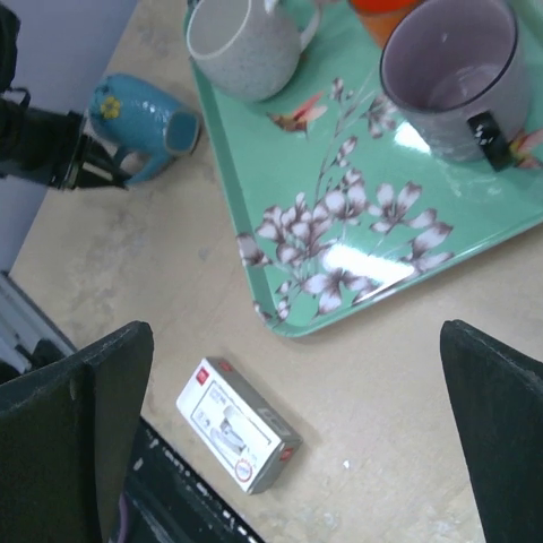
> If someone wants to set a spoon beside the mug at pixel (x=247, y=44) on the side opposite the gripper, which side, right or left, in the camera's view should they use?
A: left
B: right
A
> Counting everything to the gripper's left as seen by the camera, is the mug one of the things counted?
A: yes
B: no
A
